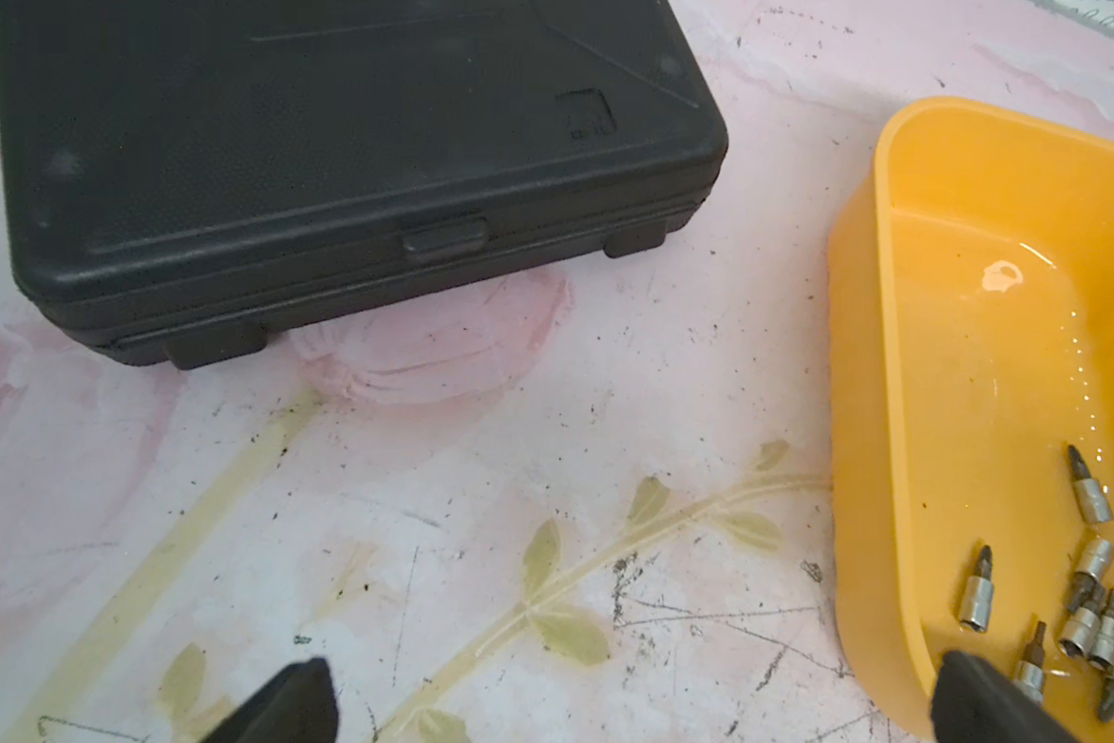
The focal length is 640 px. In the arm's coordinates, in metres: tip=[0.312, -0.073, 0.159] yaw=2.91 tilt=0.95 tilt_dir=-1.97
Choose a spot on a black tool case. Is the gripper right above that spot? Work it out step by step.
Black tool case: at (351, 85)
Where the gripper would land: (543, 684)
Error right in the picture ≈ -0.080 m
Error up in the picture ≈ 0.167 m
Picture right, in the arm's axes = (cos(yaw), sin(yaw)) = (cos(2.91), sin(2.91)) = (-0.973, 0.230)
Picture up, in the arm's axes = (-sin(yaw), cos(yaw)) = (-0.230, -0.973)
Move = error right × picture right + error up × picture up = -0.080 × (-0.973, 0.230) + 0.167 × (-0.230, -0.973) = (0.039, -0.181) m
New position = tip + move = (0.312, -0.073) + (0.039, -0.181) = (0.351, -0.254) m
Distance to move = √(0.039² + (-0.181)²) = 0.185 m
Lined up (within 0.02 m)? 0.185 ≥ 0.02, so no
